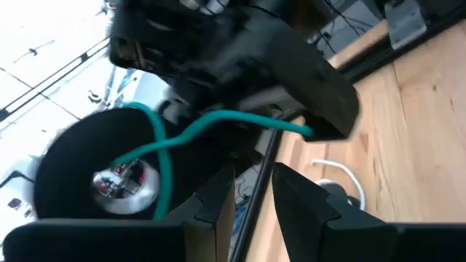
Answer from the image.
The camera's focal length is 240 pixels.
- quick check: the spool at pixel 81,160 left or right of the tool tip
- Left.
